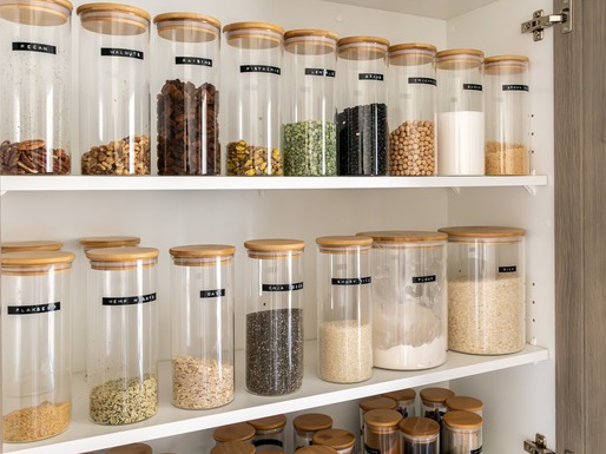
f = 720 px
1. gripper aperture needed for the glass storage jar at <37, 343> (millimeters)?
95 mm
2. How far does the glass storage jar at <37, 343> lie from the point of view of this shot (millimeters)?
1036 mm
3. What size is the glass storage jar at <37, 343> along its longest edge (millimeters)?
270 mm
